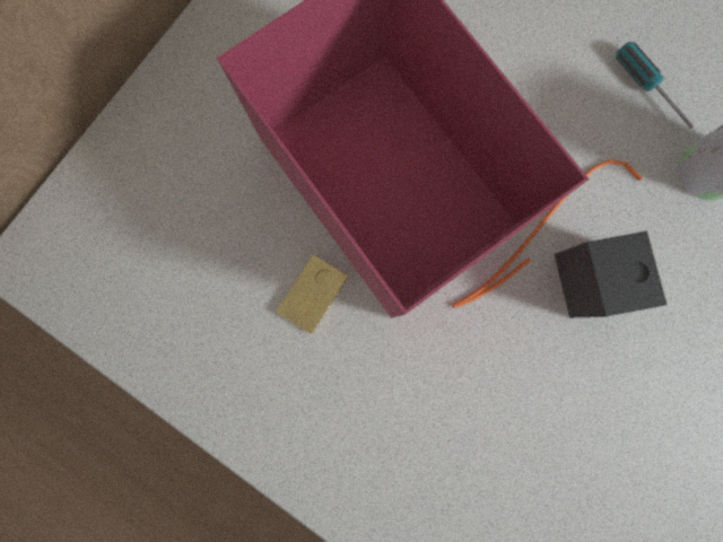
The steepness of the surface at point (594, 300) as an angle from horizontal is 90 deg.
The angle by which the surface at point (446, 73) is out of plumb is 0 deg.
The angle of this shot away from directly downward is 7 deg.
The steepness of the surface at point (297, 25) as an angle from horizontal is 90 deg.
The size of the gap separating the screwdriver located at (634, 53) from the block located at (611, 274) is 16.2 centimetres.
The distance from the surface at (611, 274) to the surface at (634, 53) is 26.9 centimetres.
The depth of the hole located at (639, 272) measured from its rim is 0.3 centimetres.
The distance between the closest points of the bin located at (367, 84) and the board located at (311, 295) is 1.1 centimetres.
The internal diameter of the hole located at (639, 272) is 2.0 centimetres.
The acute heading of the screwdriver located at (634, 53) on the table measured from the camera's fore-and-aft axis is 37 deg.
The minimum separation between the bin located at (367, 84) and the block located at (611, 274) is 5.0 centimetres.
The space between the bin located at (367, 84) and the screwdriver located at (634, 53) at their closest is 21.0 centimetres.
